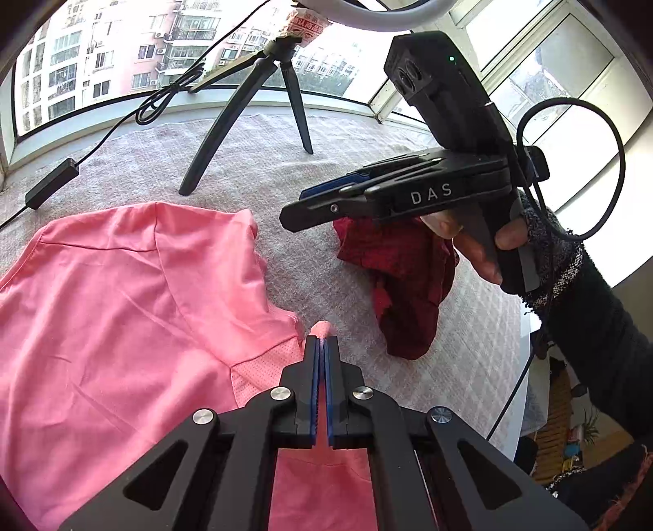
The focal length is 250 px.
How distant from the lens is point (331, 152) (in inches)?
16.10

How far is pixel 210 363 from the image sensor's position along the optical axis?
0.163 meters

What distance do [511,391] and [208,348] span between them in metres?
0.523

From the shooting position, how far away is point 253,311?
7.45 inches

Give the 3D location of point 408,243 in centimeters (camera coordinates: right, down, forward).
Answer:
(8.6, -3.3, 24.3)

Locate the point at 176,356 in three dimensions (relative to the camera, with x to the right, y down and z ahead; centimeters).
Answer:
(-10.8, 5.9, 15.4)

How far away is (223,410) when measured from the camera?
151 mm

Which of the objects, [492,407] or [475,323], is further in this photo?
[475,323]

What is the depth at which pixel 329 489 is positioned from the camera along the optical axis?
150 mm

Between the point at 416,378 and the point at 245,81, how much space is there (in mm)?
369

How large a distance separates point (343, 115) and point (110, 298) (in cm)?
64.5

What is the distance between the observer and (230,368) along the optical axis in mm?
166

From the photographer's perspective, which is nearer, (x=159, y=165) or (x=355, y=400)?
(x=355, y=400)

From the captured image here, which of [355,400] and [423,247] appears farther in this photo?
[423,247]

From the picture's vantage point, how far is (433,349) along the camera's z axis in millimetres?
291

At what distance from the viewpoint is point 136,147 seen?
0.716 feet

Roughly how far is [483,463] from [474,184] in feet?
0.379
